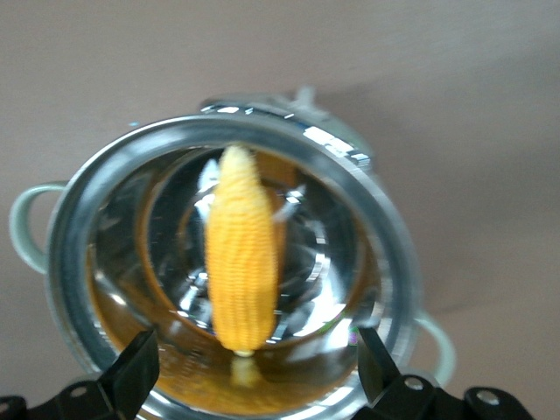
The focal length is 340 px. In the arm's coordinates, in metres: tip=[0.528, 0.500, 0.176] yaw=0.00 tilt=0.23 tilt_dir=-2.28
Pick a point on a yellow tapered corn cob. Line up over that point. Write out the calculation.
Yellow tapered corn cob: pixel (241, 267)
Where the gripper would land: (278, 275)
Gap right in the picture: about -0.021 m
Gap up in the picture: about 0.011 m
Picture right, in the arm's axes = (cos(yaw), sin(yaw)) = (cos(0.00), sin(0.00)) = (1.000, 0.000)
Picture up, in the arm's axes = (-sin(yaw), cos(yaw)) = (0.000, 1.000)
Move = gap right * picture right + gap up * picture up = -0.021 * (1.000, 0.000) + 0.011 * (0.000, 1.000) = (-0.021, 0.011) m
Target = tip + move = (0.528, 0.500) + (-0.021, 0.011) = (0.507, 0.511) m
Length of the move = sqrt((-0.021)^2 + 0.011^2) = 0.024 m
Lined up before moving (within 0.02 m)? 0.024 >= 0.02, so no
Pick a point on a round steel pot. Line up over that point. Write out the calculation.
Round steel pot: pixel (385, 237)
Where the gripper would land: (278, 275)
Gap right in the picture: about 0.062 m
Gap up in the picture: about 0.039 m
Picture right, in the arm's axes = (cos(yaw), sin(yaw)) = (cos(0.00), sin(0.00)) = (1.000, 0.000)
Picture up, in the arm's axes = (-sin(yaw), cos(yaw)) = (0.000, 1.000)
Move = gap right * picture right + gap up * picture up = 0.062 * (1.000, 0.000) + 0.039 * (0.000, 1.000) = (0.062, 0.039) m
Target = tip + move = (0.528, 0.500) + (0.062, 0.039) = (0.590, 0.539) m
Length of the move = sqrt(0.062^2 + 0.039^2) = 0.073 m
Lined up before moving (within 0.02 m)? 0.073 >= 0.02, so no
